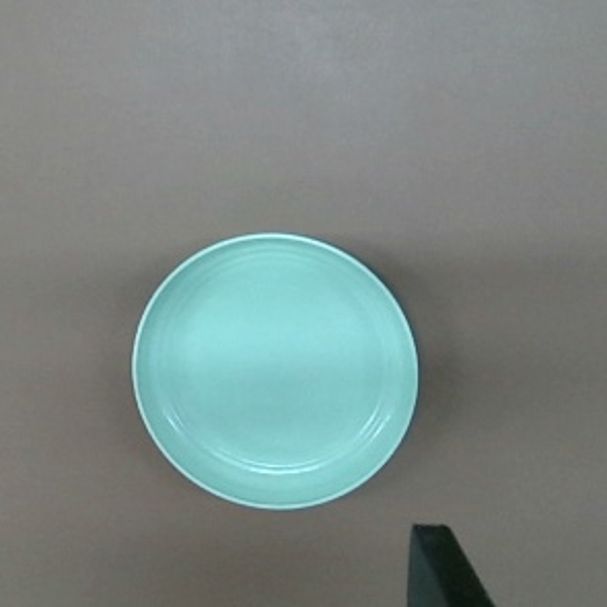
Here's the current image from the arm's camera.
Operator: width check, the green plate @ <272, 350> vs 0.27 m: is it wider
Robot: no
